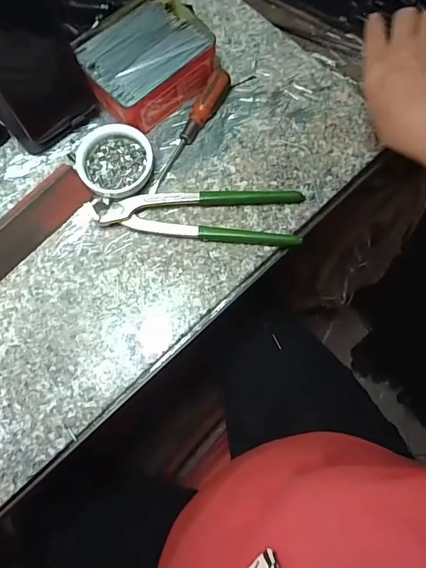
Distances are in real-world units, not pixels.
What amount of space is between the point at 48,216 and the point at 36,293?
7.7 cm

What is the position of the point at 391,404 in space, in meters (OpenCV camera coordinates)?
(0.472, 0.320, 1.144)

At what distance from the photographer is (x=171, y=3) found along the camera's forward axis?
1.468 feet

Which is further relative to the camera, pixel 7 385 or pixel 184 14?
pixel 184 14

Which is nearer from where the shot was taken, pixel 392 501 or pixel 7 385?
pixel 392 501

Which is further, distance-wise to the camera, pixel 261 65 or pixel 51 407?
pixel 261 65

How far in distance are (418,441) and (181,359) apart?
65.0 centimetres

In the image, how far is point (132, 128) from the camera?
42.3 cm

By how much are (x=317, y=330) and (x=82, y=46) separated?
92.4 cm

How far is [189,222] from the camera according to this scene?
0.422 meters

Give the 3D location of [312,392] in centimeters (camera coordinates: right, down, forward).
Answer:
(12.0, 13.2, 51.9)

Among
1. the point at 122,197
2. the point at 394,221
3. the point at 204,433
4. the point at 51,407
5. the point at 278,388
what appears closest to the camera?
the point at 51,407

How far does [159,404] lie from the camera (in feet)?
3.296

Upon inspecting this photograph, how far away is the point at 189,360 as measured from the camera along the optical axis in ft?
3.399

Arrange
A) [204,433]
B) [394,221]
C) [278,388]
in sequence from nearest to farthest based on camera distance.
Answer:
[278,388] < [394,221] < [204,433]

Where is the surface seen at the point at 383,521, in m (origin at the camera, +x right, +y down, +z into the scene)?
(0.096, 0.134, 0.243)

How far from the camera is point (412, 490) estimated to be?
0.257m

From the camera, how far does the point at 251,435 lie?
1.757ft

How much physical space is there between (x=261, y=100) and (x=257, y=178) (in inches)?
3.62

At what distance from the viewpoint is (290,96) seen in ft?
1.506

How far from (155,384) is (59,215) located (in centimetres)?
66.3

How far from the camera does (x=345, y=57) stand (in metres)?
0.501

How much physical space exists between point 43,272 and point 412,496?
1.146 ft
